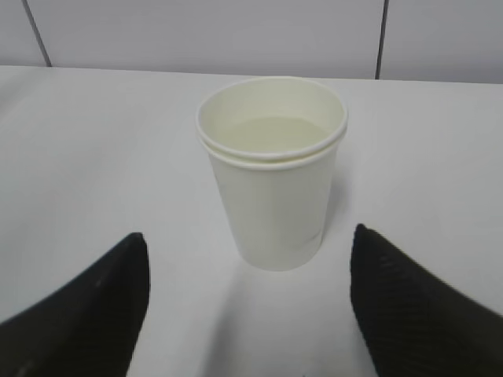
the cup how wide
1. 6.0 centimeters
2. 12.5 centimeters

1

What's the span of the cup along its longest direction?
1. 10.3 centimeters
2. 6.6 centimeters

1

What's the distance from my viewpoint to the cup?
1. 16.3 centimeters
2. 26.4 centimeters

1

